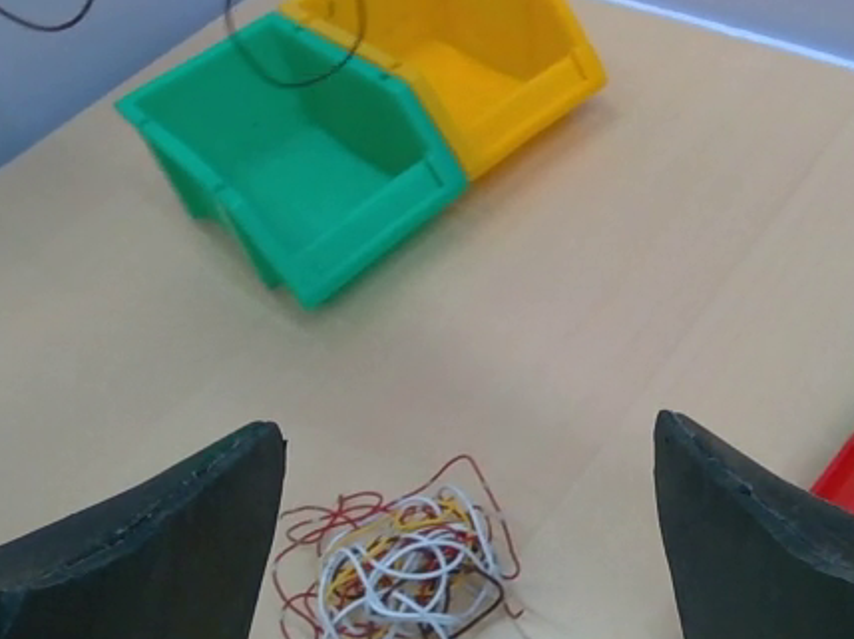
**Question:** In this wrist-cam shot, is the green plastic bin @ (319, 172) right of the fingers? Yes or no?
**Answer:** No.

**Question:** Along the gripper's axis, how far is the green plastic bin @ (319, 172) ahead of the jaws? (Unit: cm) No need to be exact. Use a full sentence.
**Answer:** The forward distance from the fingertips along the tool axis to the green plastic bin @ (319, 172) is 33 centimeters.

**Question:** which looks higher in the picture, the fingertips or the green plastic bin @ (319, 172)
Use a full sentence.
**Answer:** In the picture, the green plastic bin @ (319, 172) appears higher than the fingertips.

